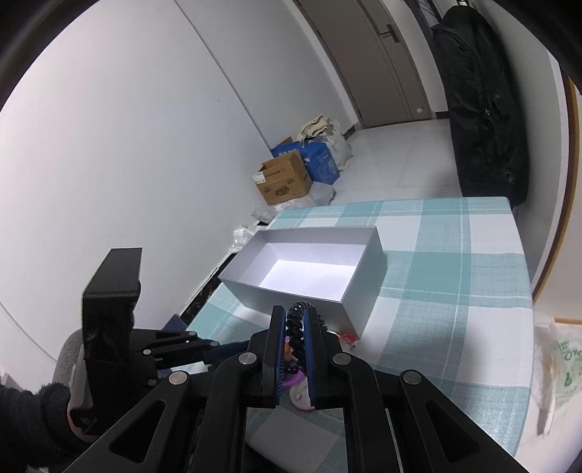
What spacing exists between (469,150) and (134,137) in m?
1.229

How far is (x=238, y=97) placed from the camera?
4.056ft

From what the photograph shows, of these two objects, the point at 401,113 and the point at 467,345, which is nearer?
the point at 467,345

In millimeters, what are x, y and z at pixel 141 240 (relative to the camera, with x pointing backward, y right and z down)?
(-898, -693, 7)

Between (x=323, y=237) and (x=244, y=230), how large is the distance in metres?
0.989

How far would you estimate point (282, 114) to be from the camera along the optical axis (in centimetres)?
152.9

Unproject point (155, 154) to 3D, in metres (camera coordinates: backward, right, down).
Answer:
(-0.917, -0.652, -0.409)

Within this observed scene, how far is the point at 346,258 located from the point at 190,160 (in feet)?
3.509

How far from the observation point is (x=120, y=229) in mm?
813

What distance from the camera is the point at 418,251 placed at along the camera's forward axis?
0.244 meters

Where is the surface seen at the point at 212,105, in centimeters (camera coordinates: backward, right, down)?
(-110.7, -45.4, -76.6)

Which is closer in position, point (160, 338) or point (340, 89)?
point (160, 338)

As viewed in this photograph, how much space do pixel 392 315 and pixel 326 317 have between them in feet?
0.224

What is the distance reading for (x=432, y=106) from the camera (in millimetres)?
1691

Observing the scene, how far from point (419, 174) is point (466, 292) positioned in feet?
3.946

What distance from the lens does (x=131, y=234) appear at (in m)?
0.858

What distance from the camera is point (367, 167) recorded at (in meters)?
1.491

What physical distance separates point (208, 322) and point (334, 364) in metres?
0.300

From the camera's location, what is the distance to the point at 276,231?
1.042 feet

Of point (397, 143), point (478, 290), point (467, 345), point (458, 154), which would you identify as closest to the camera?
point (467, 345)

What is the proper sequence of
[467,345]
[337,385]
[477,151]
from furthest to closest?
[477,151] > [467,345] > [337,385]

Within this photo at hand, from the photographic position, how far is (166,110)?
914 millimetres

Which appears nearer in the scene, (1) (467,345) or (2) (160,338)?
(1) (467,345)
